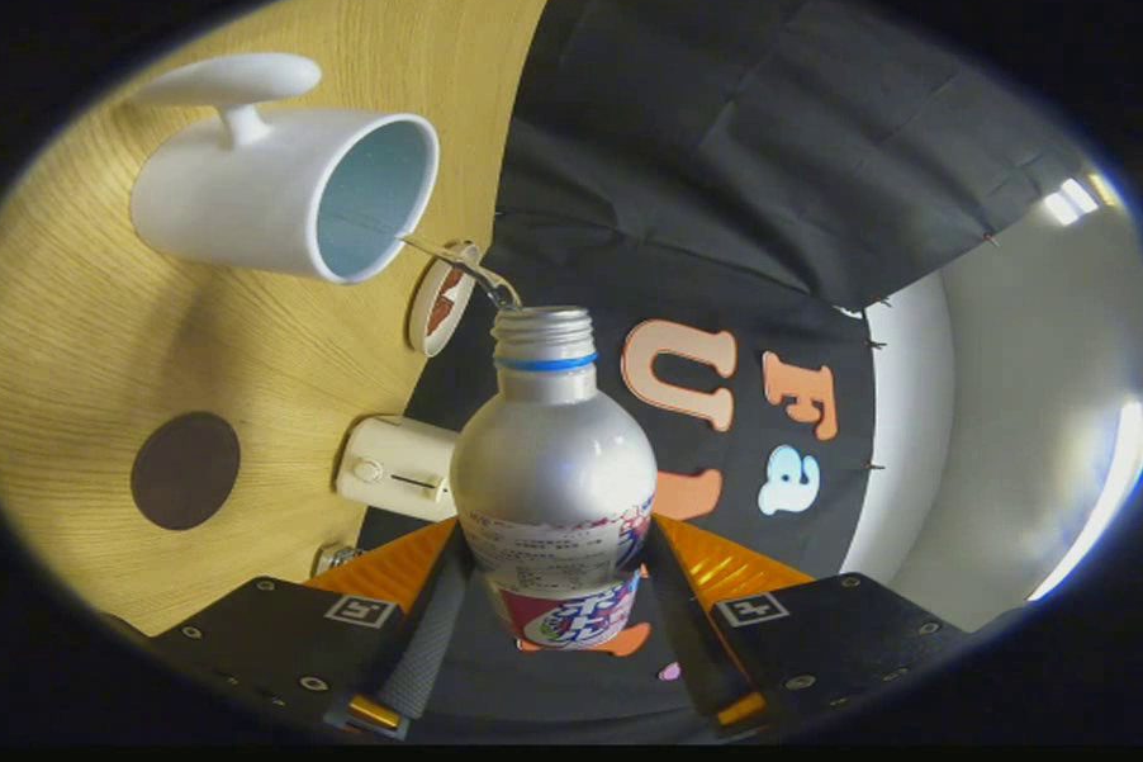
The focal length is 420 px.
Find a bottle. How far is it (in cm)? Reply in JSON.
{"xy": [555, 473], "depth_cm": 10.2}
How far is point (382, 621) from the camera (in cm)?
6.7
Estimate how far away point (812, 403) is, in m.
0.93
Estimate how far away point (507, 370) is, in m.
0.11
